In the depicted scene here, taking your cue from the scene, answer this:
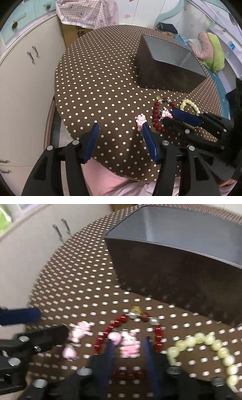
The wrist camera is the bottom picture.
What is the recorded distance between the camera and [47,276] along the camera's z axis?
0.228 metres

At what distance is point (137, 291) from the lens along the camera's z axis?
160 mm

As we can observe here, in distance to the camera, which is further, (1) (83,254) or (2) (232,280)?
(1) (83,254)

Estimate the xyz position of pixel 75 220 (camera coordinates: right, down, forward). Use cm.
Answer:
(-28.9, -50.9, 78.3)

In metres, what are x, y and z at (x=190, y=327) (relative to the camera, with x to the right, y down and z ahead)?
(0.065, 0.024, 0.127)

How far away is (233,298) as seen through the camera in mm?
92

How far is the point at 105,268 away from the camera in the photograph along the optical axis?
0.202 metres

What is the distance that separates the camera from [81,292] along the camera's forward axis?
18.8cm

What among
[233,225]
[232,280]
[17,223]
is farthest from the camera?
[17,223]

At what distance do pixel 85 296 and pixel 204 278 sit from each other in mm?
135

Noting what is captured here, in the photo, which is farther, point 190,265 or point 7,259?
point 7,259

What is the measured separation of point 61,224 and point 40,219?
13.9cm

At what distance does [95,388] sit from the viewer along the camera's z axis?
6.8 centimetres

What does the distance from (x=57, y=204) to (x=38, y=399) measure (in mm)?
900

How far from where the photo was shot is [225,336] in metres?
0.112

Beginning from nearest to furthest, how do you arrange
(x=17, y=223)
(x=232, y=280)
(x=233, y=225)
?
(x=232, y=280), (x=233, y=225), (x=17, y=223)

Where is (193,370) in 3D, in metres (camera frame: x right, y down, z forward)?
(0.061, 0.057, 0.104)

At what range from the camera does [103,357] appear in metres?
0.095

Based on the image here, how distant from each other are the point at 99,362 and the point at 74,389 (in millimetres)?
28

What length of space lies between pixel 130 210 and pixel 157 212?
222mm

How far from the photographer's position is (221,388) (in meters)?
0.055

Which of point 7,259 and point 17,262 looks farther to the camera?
point 17,262

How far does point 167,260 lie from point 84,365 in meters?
0.117
